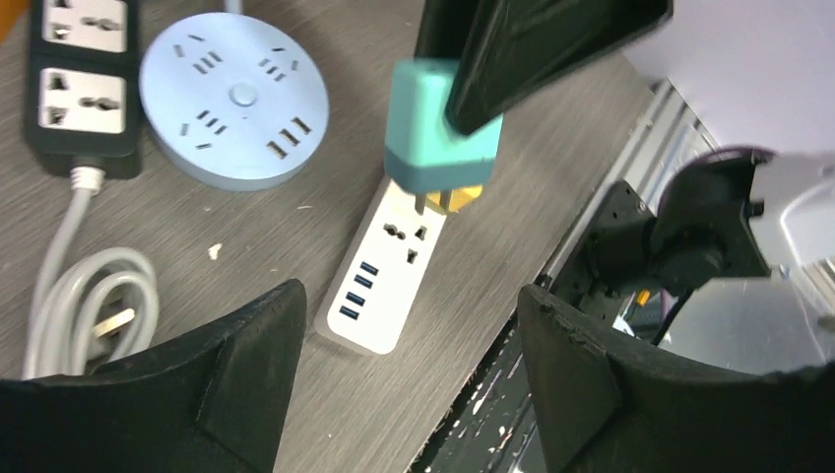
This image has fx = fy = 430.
Operator: Lateral offset direction of the teal plug at <439, 162> relative to the TCP: left or right?
Robot: right
Operator: The gripper needs to line up with the yellow plug at <459, 201>; what side-to-side move does that take? (in cm) Number only. Use signs: + is right.
Robot: 3.0
Operator: remaining end effector advance to the teal plug at <439, 162>? (in cm) Number only.
Robot: 4.0
Operator: If I'm looking through this camera, how far away is the yellow plug at <459, 201>? (in cm) Number only.
Robot: 28.1
